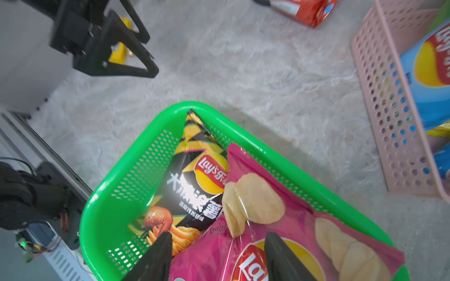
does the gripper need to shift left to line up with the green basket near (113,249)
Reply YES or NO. YES
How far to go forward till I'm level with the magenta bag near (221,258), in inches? 1.4
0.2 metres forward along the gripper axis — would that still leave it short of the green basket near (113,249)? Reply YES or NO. NO
